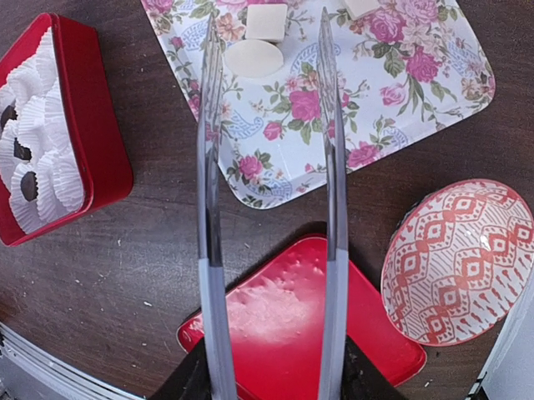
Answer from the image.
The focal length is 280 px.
**To get to the red box @ x=101, y=154 in this view, which way must the floral tray @ x=415, y=74 slide, left or right?**
left

**Looking at this image, is the patterned dish @ x=459, y=262 placed to the right or the left of the red box @ x=101, y=154?**
right

**If the floral tray @ x=415, y=74 were slid to the patterned dish @ x=459, y=262, which way would it move in the image, down or up?**
down

**To decrease the distance from the red box @ x=101, y=154, which vertical direction in the image should the gripper take?**
up

